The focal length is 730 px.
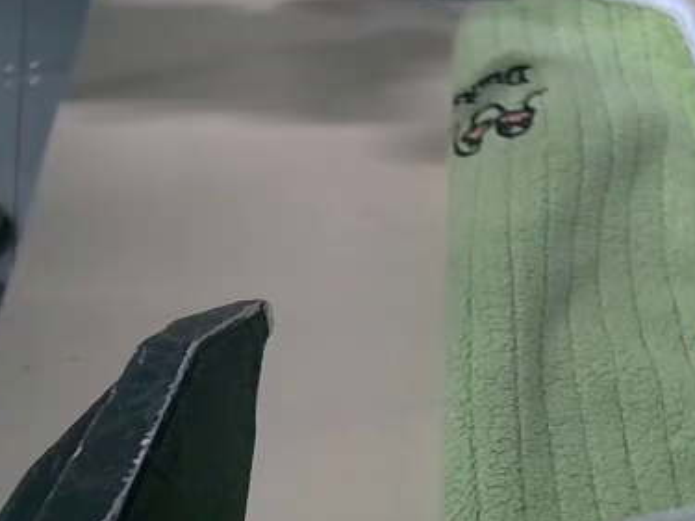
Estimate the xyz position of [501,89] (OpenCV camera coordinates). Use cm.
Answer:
(5.3, -5.9, 24.8)

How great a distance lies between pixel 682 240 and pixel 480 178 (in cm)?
6.8

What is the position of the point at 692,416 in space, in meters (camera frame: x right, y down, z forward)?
(0.095, 0.043, 0.195)

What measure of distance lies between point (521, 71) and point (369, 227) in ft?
0.251

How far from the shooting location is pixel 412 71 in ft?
0.943

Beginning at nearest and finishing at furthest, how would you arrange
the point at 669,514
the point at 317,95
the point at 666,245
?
1. the point at 669,514
2. the point at 666,245
3. the point at 317,95

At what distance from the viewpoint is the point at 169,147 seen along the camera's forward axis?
0.274 m

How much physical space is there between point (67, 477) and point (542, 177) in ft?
0.620

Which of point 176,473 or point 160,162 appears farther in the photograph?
point 160,162

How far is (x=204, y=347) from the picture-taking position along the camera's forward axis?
0.079m

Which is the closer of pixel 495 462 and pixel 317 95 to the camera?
pixel 495 462

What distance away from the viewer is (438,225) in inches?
9.60

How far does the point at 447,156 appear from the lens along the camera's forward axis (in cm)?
26.2

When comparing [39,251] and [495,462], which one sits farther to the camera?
[39,251]

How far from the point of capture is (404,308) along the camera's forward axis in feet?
0.739

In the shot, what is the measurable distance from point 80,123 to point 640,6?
21.2cm

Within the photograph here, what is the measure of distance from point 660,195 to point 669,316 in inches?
1.67

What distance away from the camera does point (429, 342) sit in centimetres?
21.8

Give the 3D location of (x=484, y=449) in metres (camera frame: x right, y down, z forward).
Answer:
(0.037, 0.051, 0.197)

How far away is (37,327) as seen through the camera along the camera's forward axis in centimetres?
23.6

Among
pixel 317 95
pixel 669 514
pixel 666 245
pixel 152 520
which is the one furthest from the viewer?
pixel 317 95

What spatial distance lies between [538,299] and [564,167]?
0.044 metres

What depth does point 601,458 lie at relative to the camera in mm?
192
